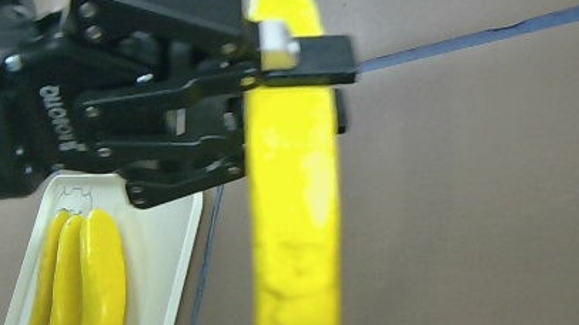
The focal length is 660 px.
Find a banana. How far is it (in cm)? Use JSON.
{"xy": [100, 238], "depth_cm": 69.4}
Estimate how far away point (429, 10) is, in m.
0.498
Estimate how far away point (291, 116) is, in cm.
27.1
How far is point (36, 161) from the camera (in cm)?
26.7
